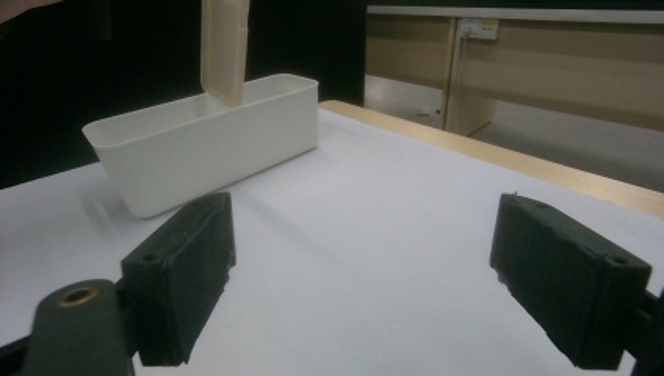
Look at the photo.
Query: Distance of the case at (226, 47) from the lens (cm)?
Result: 39.5 cm
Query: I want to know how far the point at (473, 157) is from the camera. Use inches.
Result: 18.0 in
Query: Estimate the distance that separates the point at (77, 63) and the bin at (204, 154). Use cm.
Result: 53.6 cm
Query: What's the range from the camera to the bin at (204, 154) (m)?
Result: 0.383 m
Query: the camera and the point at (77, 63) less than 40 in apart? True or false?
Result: True
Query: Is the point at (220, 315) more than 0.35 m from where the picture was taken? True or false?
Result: False
